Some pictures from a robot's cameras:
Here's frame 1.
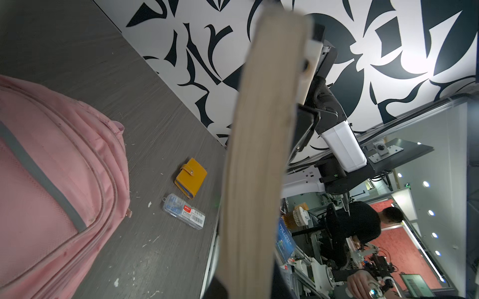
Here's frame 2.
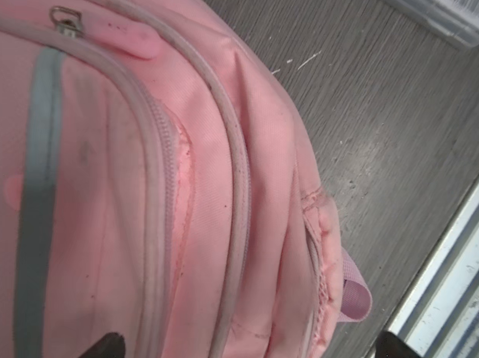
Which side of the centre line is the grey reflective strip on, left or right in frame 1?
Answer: left
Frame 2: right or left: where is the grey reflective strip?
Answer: left
